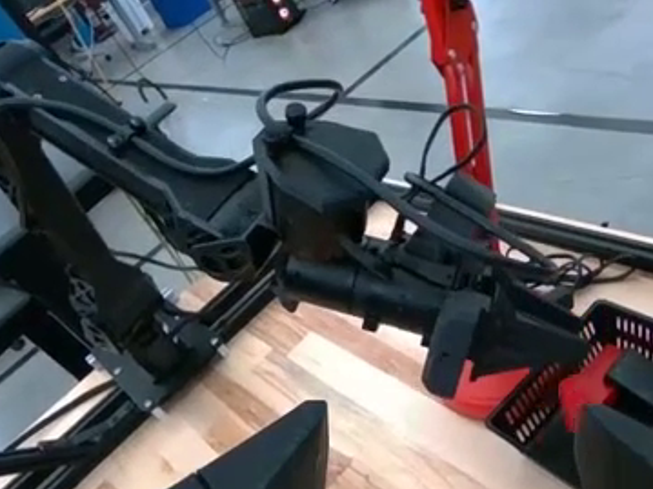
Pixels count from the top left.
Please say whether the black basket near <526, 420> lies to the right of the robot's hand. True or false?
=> true
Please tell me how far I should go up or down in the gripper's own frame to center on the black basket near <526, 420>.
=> Move the gripper 191 mm down.
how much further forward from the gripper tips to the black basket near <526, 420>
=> Roughly 338 mm ahead of the tips.
